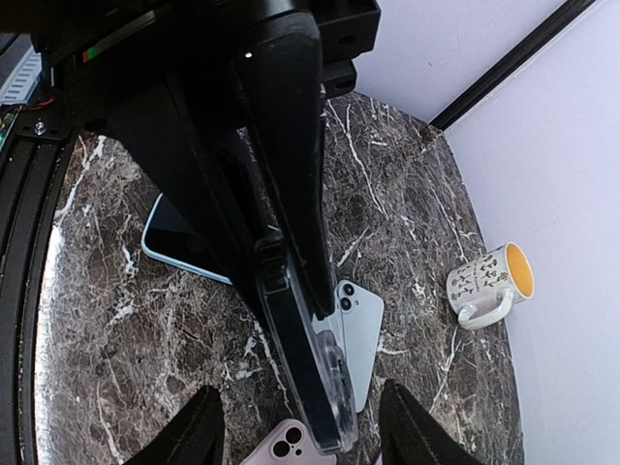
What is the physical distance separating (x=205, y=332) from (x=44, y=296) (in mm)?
156

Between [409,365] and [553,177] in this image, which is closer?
[409,365]

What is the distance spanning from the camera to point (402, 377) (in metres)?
0.374

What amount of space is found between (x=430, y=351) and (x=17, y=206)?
0.521 metres

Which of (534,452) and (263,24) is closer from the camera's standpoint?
(263,24)

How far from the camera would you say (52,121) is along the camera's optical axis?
0.929 ft

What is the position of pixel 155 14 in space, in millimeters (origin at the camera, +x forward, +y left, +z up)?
(63, 35, 53)

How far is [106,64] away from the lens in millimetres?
67

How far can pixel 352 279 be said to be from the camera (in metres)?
0.400

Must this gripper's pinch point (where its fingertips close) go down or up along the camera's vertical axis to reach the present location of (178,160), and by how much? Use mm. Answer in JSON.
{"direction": "up", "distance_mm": 70}

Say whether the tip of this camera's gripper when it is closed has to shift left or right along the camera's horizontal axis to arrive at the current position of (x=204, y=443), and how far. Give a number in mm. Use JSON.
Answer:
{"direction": "left", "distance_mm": 25}

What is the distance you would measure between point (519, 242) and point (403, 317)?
351mm

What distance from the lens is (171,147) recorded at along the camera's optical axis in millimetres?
75

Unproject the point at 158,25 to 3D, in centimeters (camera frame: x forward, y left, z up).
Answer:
(6.3, 3.4, 4.9)

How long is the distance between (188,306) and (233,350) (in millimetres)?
59

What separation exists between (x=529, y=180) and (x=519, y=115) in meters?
0.150

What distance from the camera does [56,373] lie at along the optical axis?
20.9cm

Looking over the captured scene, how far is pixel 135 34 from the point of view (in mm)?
64

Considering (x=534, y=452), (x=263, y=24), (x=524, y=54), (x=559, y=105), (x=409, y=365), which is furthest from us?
(x=524, y=54)

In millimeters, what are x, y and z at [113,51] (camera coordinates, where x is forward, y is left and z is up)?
(65, 47, 45)

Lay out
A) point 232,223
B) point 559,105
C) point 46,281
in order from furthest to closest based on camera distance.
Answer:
point 559,105
point 46,281
point 232,223

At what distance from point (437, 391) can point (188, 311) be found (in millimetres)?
338

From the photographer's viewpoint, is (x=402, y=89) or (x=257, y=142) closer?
(x=257, y=142)

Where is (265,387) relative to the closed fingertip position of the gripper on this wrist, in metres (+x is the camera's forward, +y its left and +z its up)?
(0.201, 0.034, -0.096)

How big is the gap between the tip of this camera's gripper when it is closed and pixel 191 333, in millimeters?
219

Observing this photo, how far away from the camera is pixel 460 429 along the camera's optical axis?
381 mm

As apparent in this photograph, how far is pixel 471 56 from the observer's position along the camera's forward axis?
1.945 feet
